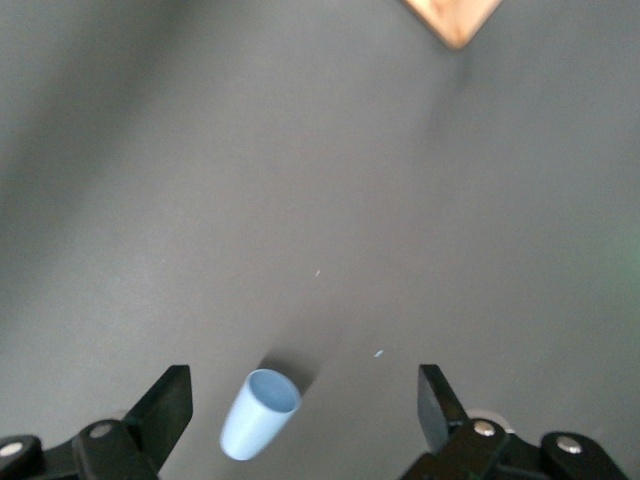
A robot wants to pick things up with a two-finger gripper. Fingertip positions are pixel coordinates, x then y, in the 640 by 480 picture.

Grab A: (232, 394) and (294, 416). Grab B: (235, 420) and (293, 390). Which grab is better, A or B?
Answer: A

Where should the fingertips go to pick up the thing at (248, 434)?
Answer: [[225, 413], [283, 430]]

